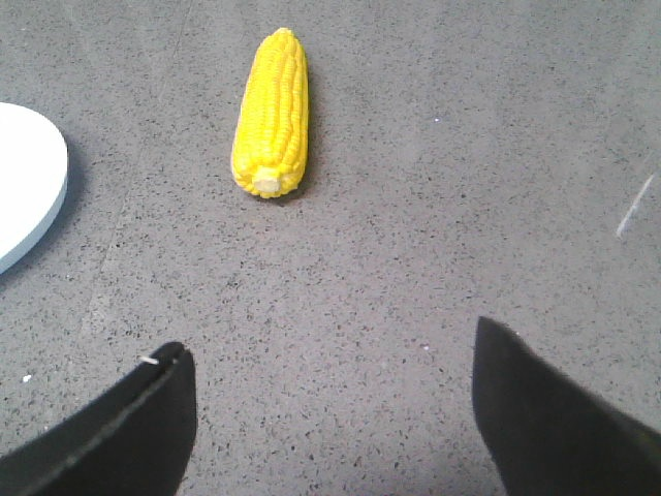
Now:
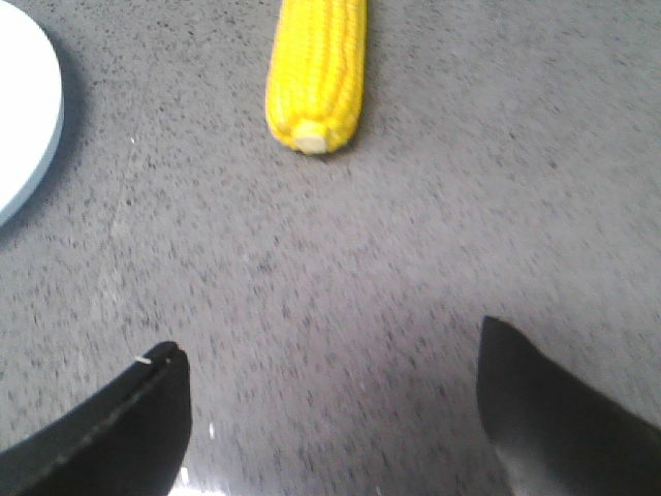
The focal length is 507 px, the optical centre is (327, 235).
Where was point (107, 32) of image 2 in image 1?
[106, 128]
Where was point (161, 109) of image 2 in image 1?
[148, 178]
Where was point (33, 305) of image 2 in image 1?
[32, 327]
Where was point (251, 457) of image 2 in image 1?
[219, 435]
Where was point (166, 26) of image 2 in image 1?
[154, 122]
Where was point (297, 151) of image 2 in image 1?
[258, 196]
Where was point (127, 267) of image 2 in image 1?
[115, 292]
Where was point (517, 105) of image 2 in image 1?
[432, 158]
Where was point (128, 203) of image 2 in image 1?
[118, 245]
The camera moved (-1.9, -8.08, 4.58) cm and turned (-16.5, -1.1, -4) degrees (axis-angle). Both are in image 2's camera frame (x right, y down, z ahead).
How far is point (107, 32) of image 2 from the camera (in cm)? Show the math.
Match in image 1: (106, 128)
Lens distortion: small
Without the rotation = (106, 128) rotated by (16.5, 1.1, 4) degrees = (107, -55)
Parallax in y = -55 - 32 = -87 px
Pixels from centre = -55 - 235 = -290 px
Depth = (focal length · move down - pixels from centre · move ahead) / parallax = (507 · (-8.08) - (-290) · 4.58) / (-87) = (-4096.56 - (-1328.2)) / (-87) = -2768.36 / (-87) = 31.8 cm
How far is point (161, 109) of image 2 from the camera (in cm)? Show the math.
Match in image 1: (148, 178)
Lens distortion: small
Without the rotation = (148, 178) rotated by (16.5, 1.1, 4) degrees = (155, 8)
Parallax in y = 8 - 109 = -101 px
Pixels from centre = 8 - 235 = -227 px
Depth = (focal length · move down - pixels from centre · move ahead) / parallax = (507 · (-8.08) - (-227) · 4.58) / (-101) = (-4096.56 - (-1039.66)) / (-101) = -3056.9 / (-101) = 30.3 cm
